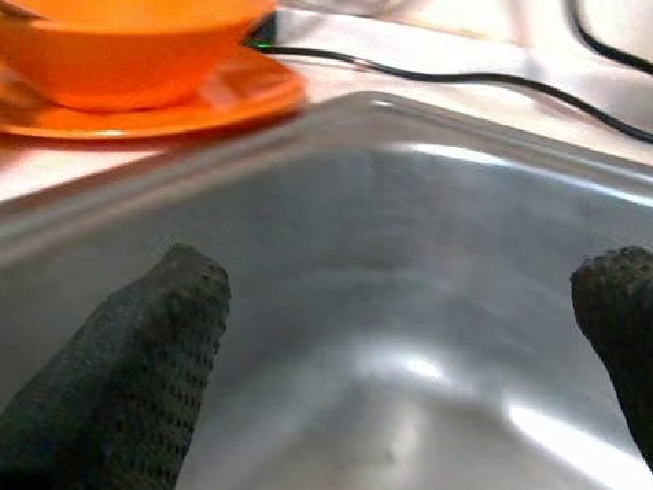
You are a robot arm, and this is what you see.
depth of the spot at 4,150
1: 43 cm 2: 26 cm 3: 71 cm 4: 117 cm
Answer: 2: 26 cm
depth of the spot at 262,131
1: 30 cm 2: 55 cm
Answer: 1: 30 cm
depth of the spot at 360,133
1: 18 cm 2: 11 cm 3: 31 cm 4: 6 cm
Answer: 3: 31 cm
